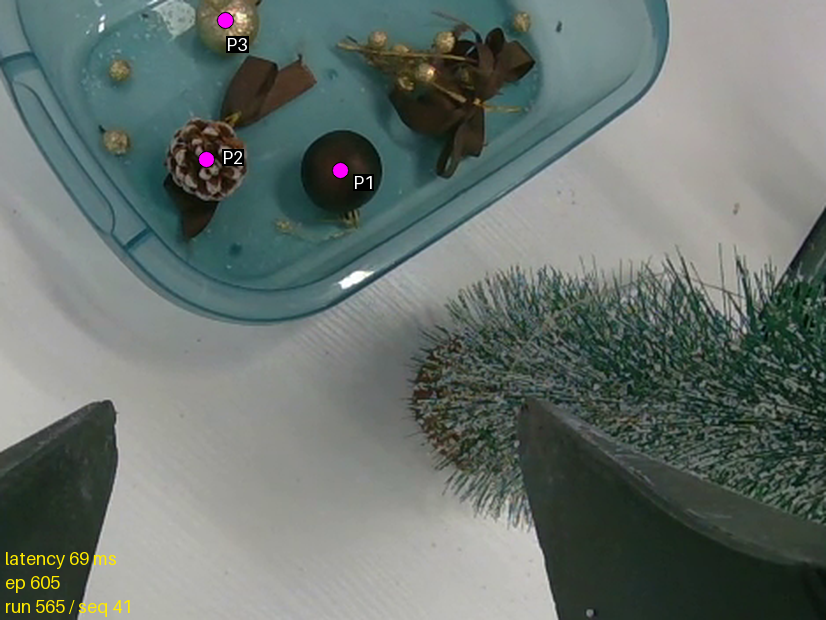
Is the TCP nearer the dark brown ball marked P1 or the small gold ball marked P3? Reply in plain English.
The dark brown ball, it's closer.
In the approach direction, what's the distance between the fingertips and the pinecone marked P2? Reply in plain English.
That'd be 23.2cm.
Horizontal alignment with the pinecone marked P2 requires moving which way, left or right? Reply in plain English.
left
